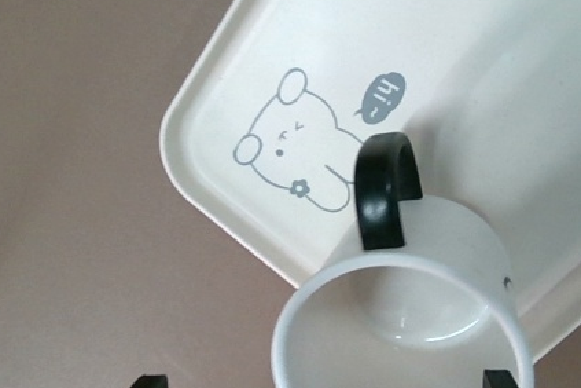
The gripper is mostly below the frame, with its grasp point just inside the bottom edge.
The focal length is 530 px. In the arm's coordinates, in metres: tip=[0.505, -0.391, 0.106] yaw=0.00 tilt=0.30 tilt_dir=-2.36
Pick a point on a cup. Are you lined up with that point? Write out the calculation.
Cup: at (400, 385)
Going straight down, the gripper lands at: (390, 240)
Gap right in the image ≈ 0.012 m
Gap up in the image ≈ -0.051 m
Image right, in the arm's axes = (cos(yaw), sin(yaw)) = (cos(0.00), sin(0.00)) = (1.000, 0.000)
Image up, in the arm's axes = (-sin(yaw), cos(yaw)) = (0.000, 1.000)
Move = gap right * image right + gap up * image up = 0.012 * (1.000, 0.000) + (-0.051) * (0.000, 1.000) = (0.012, -0.051) m
Goal = tip + move = (0.505, -0.391) + (0.012, -0.051) = (0.517, -0.442) m
Length of the move = sqrt(0.012^2 + (-0.051)^2) = 0.052 m
Lined up (within 0.02 m)? 0.052 >= 0.02, so no
